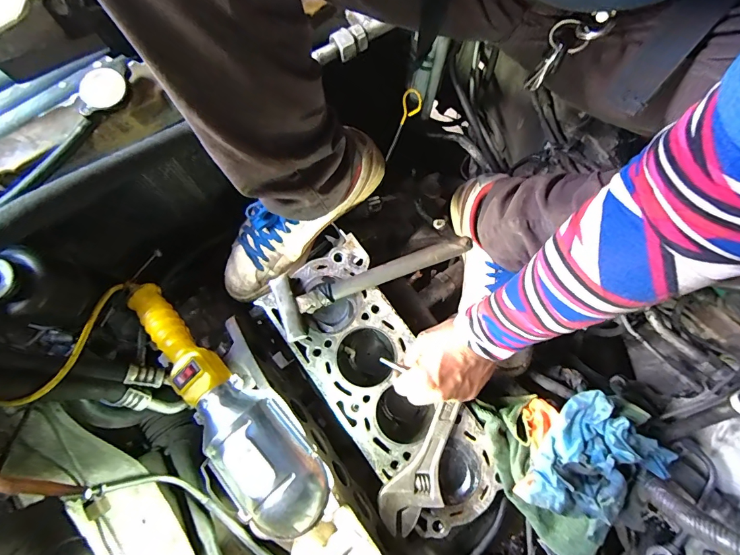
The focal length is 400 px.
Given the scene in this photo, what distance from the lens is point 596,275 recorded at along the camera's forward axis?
0.870 feet

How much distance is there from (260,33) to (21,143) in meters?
0.296

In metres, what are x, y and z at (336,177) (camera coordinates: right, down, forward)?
(-0.038, -0.113, 0.449)

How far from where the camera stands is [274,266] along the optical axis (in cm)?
53.8

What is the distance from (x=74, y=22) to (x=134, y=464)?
1.780ft

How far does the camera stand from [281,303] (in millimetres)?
504

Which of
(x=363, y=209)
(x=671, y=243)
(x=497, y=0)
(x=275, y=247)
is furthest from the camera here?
(x=363, y=209)

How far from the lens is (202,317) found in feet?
1.828

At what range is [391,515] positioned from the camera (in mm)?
466

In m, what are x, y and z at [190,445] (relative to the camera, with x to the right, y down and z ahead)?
(-0.269, 0.252, 0.596)

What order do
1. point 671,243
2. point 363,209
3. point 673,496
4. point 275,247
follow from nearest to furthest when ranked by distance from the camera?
point 671,243 < point 673,496 < point 275,247 < point 363,209

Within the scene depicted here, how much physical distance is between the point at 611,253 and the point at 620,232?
0.014 metres

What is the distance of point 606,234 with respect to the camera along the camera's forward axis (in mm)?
256

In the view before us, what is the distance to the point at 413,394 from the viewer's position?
1.466 feet

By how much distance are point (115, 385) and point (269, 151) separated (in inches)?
12.44

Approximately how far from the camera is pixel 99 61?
1.772ft

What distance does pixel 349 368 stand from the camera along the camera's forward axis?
0.599m

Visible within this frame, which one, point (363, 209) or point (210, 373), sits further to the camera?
point (363, 209)

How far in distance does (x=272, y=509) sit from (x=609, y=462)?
0.316 meters

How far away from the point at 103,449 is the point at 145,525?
5.09 inches

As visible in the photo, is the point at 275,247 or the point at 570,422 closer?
the point at 570,422

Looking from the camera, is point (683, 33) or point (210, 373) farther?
point (210, 373)

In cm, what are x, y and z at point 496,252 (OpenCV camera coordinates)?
(15.5, -3.1, 48.9)
